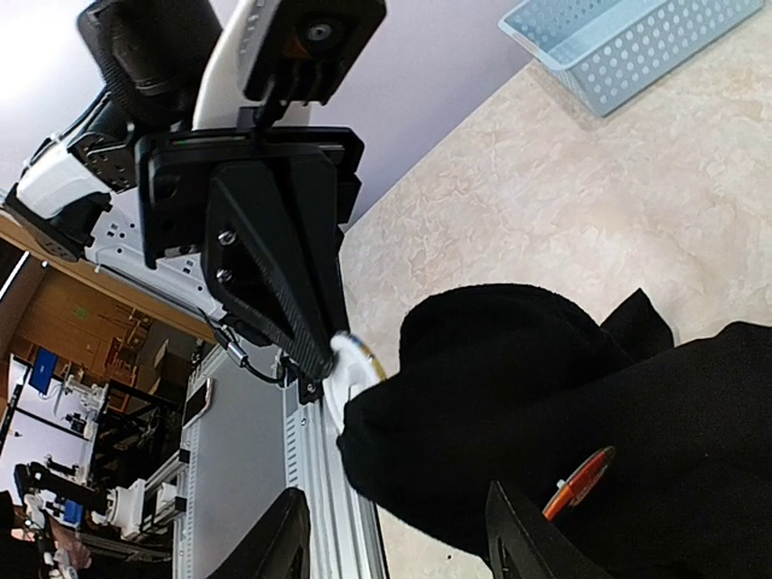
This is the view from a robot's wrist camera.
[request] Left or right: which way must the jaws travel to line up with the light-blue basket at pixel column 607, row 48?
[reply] To center on the light-blue basket, the arm must translate right.
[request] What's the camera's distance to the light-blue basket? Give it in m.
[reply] The light-blue basket is at a depth of 0.307 meters.
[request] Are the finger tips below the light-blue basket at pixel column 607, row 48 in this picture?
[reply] Yes.
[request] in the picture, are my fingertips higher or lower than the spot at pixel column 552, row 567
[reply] In the picture, the fingertips appear higher than the spot at pixel column 552, row 567.
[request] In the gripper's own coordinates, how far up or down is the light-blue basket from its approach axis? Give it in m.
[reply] From the hand camera's perspective, the light-blue basket is offset from the gripper centerline by 0.167 meters up.
